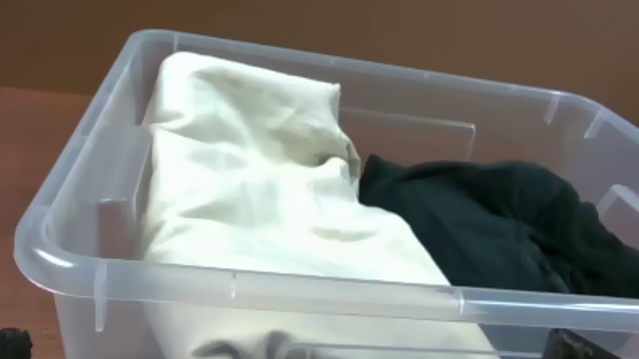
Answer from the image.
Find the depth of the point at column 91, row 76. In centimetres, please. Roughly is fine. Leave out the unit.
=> 56
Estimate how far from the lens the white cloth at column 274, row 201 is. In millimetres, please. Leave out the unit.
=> 328
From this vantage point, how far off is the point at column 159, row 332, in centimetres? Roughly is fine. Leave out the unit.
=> 19
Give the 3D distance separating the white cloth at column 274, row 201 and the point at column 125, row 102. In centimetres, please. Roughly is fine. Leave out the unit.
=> 11
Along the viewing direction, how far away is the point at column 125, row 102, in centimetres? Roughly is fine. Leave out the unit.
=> 30
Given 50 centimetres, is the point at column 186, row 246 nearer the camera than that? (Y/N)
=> Y
